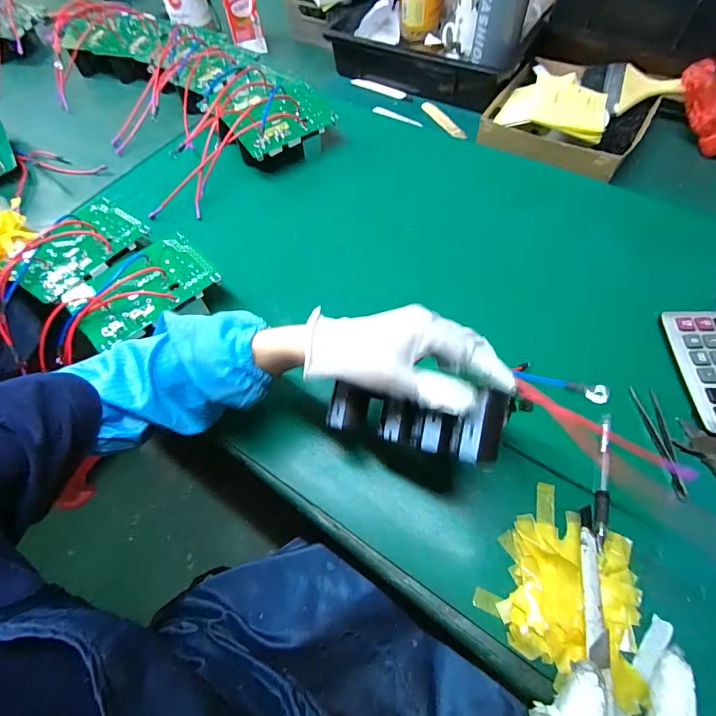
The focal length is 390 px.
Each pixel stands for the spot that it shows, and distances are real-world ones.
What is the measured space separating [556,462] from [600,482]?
40mm

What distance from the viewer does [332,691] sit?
402 mm

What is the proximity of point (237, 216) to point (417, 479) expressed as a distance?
488 mm

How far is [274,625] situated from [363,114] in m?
0.786

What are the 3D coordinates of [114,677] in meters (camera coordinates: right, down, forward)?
(-0.112, 0.147, 0.178)

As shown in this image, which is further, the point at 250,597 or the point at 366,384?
the point at 250,597

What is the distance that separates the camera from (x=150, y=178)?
26.07 inches

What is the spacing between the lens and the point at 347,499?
1.243 ft

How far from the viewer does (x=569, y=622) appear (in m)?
0.308

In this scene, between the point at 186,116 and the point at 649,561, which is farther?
the point at 186,116

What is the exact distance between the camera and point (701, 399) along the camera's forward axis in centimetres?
39.8

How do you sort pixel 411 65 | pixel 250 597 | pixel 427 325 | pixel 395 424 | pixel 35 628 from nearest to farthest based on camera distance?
pixel 35 628
pixel 427 325
pixel 395 424
pixel 250 597
pixel 411 65

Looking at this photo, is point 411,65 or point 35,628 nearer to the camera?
point 35,628

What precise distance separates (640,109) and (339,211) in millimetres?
516

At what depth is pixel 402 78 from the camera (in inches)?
29.22

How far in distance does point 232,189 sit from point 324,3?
47.1 centimetres

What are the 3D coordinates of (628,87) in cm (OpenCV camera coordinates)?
(43.9, -44.0, 62.8)

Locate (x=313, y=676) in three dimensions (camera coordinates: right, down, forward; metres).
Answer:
(-0.047, 0.337, 0.410)

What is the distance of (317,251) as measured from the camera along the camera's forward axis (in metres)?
0.624

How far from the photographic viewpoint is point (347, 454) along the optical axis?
1.335 feet

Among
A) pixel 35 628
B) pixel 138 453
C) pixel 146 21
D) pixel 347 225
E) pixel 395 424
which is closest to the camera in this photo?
pixel 35 628

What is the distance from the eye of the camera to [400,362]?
26.9 cm

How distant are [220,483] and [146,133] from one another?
0.910 meters
